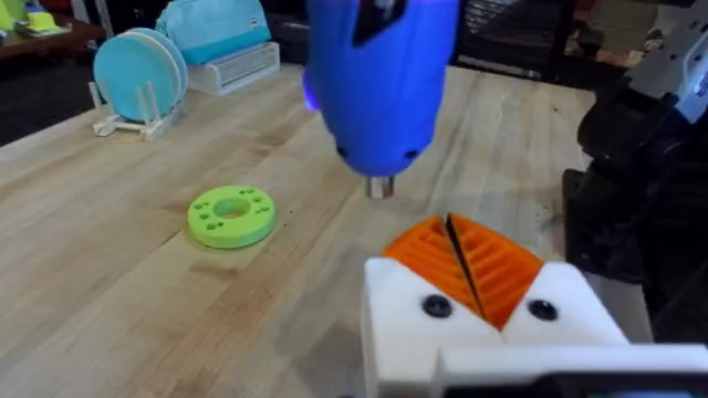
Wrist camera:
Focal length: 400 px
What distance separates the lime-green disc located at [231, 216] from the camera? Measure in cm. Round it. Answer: 44 centimetres
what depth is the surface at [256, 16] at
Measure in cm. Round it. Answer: 78 centimetres
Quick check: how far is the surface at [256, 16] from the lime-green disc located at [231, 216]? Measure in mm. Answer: 509 millimetres
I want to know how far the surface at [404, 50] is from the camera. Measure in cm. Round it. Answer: 11 centimetres
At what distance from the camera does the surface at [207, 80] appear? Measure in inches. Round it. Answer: 27 inches
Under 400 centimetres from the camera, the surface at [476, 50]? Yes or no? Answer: yes
